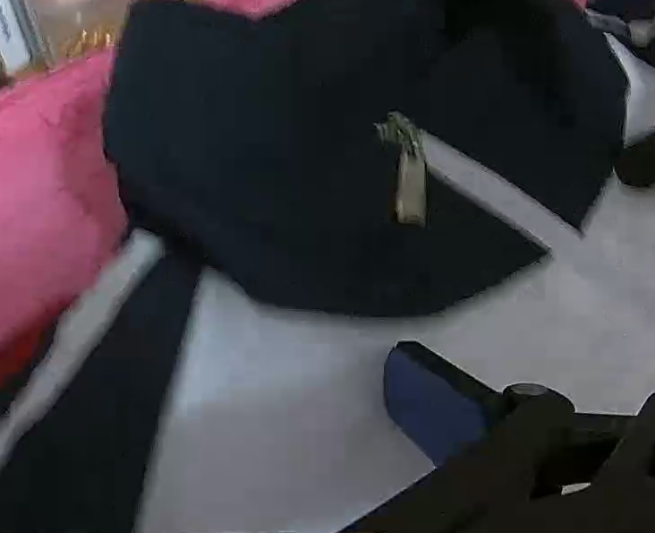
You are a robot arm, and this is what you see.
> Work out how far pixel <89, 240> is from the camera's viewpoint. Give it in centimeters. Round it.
20 cm
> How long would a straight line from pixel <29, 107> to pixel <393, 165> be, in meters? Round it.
0.15 m
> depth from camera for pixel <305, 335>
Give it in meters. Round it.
0.16 m
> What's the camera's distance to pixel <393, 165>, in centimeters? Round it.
21 cm
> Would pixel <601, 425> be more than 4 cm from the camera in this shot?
yes
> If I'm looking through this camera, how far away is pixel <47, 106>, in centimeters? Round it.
25 cm
